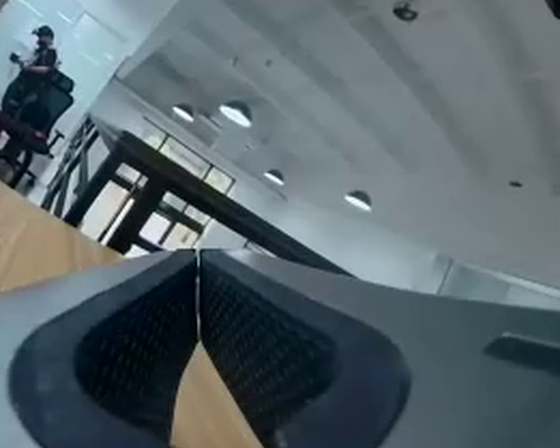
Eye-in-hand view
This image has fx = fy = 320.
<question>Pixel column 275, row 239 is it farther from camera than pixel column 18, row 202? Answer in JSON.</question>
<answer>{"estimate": true}</answer>
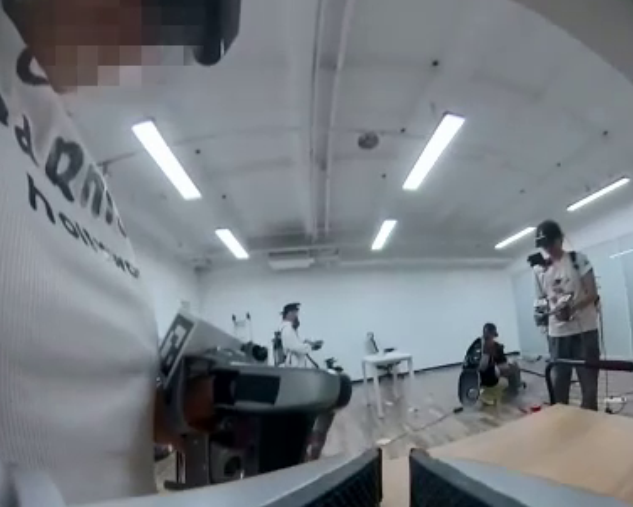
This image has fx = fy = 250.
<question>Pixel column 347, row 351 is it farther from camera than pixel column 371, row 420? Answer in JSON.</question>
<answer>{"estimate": true}</answer>
